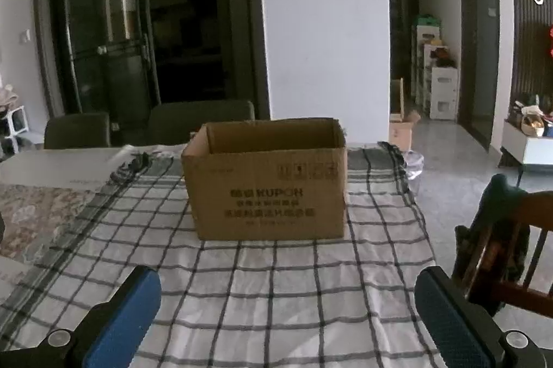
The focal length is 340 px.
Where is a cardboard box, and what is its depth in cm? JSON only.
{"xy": [257, 178], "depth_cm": 45.6}
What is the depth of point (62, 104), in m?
1.880
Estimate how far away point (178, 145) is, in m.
0.938
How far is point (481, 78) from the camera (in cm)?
277.6
